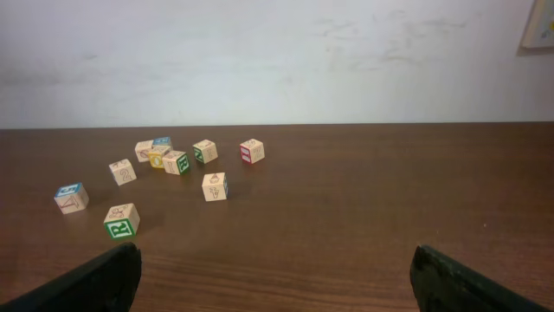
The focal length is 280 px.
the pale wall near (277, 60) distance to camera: 57.6cm
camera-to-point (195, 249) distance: 33.2cm
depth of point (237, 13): 54.4cm
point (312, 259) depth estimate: 30.4cm
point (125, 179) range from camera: 47.1cm
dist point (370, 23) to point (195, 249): 48.3cm
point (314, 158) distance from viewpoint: 49.6cm
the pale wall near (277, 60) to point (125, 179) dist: 36.4cm
